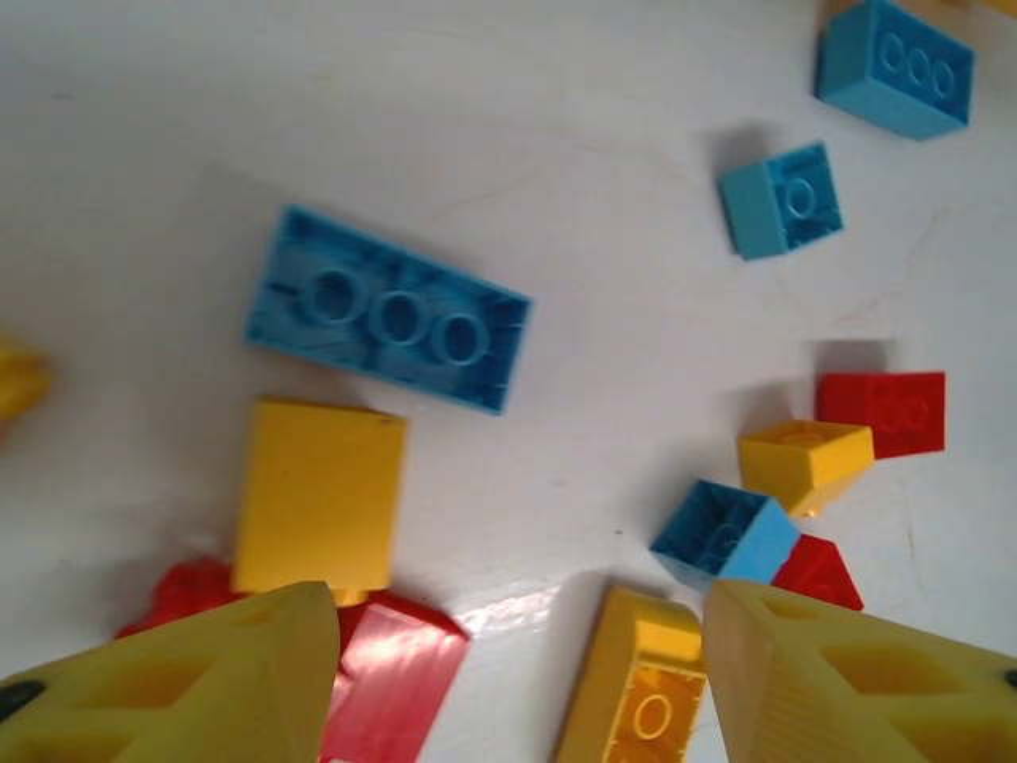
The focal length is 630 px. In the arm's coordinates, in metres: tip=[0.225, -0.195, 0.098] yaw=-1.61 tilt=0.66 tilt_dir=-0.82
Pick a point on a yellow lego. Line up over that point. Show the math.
Yellow lego: pixel (326, 464)
Spot straight below the gripper: (407, 538)
Gap right in the image ≈ -0.018 m
Gap up in the image ≈ 0.018 m
Image right, in the arm's axes = (cos(yaw), sin(yaw)) = (cos(-1.61), sin(-1.61)) = (-0.039, -0.999)
Image up, in the arm's axes = (-sin(yaw), cos(yaw)) = (0.999, -0.039)
Move = gap right × image right + gap up × image up = -0.018 × (-0.039, -0.999) + 0.018 × (0.999, -0.039) = (0.019, 0.017) m
Target = tip + move = (0.225, -0.195) + (0.019, 0.017) = (0.244, -0.178) m
Length of the move = √(0.019² + 0.017²) = 0.025 m
Already lined up (within 0.02 m)? 0.025 ≥ 0.02, so no
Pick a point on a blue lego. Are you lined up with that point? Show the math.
Blue lego: pixel (355, 302)
Spot straight below the gripper: (407, 538)
Gap right in the image ≈ -0.009 m
Gap up in the image ≈ 0.054 m
Image right, in the arm's axes = (cos(yaw), sin(yaw)) = (cos(-1.61), sin(-1.61)) = (-0.039, -0.999)
Image up, in the arm's axes = (-sin(yaw), cos(yaw)) = (0.999, -0.039)
Move = gap right × image right + gap up × image up = -0.009 × (-0.039, -0.999) + 0.054 × (0.999, -0.039) = (0.054, 0.007) m
Target = tip + move = (0.225, -0.195) + (0.054, 0.007) = (0.279, -0.188) m
Length of the move = √(0.054² + 0.007²) = 0.054 m
Lined up (within 0.02 m)? 0.054 ≥ 0.02, so no
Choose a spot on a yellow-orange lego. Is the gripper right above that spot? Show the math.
Yellow-orange lego: pixel (800, 461)
Spot straight below the gripper: (407, 538)
Gap right in the image ≈ 0.133 m
Gap up in the image ≈ 0.008 m
Image right, in the arm's axes = (cos(yaw), sin(yaw)) = (cos(-1.61), sin(-1.61)) = (-0.039, -0.999)
Image up, in the arm's axes = (-sin(yaw), cos(yaw)) = (0.999, -0.039)
Move = gap right × image right + gap up × image up = 0.133 × (-0.039, -0.999) + 0.008 × (0.999, -0.039) = (0.003, -0.133) m
Target = tip + move = (0.225, -0.195) + (0.003, -0.133) = (0.228, -0.328) m
Length of the move = √(0.003² + (-0.133)²) = 0.133 m
Lined up (within 0.02 m)? 0.133 ≥ 0.02, so no
